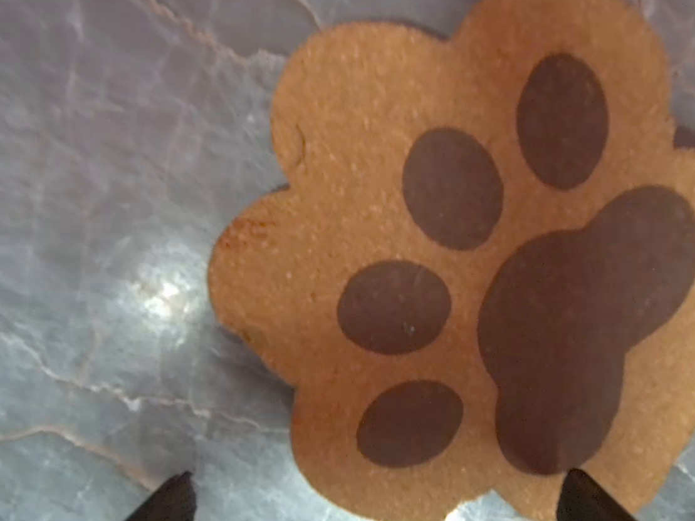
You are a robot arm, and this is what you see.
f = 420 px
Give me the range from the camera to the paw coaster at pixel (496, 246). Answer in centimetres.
9.3 cm

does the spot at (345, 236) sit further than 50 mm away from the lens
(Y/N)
Y

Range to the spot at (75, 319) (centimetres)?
9.9 cm

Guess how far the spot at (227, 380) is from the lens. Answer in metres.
0.102 m

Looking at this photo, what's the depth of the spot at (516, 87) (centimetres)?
8.7 cm

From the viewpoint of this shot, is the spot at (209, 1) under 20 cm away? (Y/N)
Y

